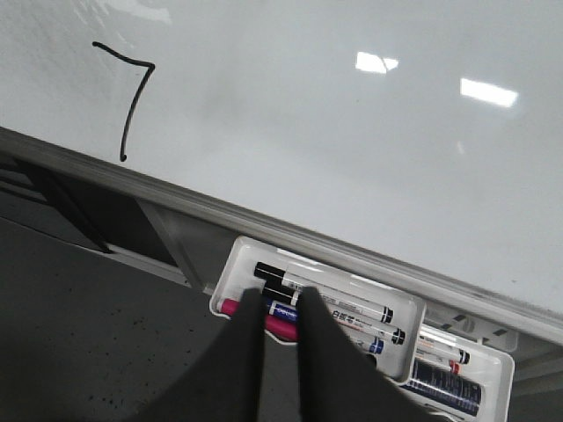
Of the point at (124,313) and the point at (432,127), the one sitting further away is the point at (124,313).
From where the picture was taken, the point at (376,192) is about 27 centimetres away.
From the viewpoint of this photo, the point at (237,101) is 28 centimetres away.
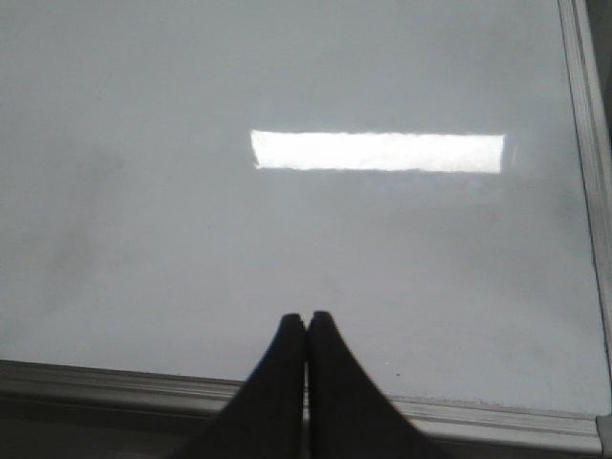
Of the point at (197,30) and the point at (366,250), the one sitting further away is the point at (197,30).
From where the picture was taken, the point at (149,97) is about 34 centimetres away.
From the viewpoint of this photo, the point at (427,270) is 29 centimetres away.
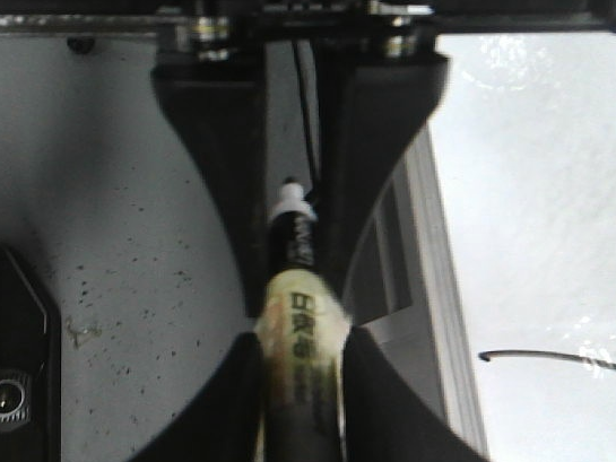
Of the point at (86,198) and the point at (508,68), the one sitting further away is the point at (86,198).
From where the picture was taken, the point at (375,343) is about 11 centimetres away.
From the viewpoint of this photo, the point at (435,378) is 31 centimetres away.
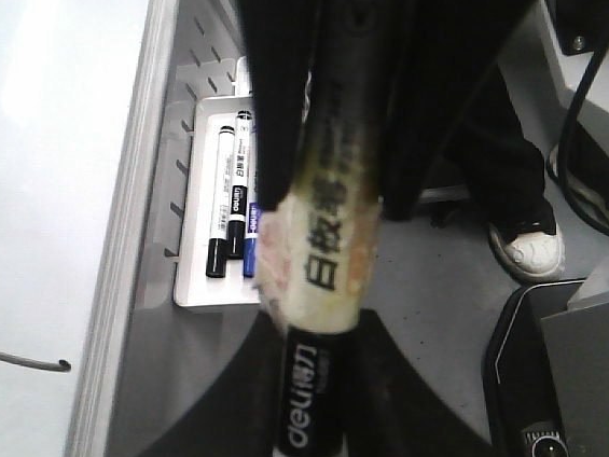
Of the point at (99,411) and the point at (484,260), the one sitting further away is the point at (484,260).
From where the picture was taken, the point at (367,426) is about 9 centimetres away.
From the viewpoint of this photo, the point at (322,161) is 9 centimetres away.
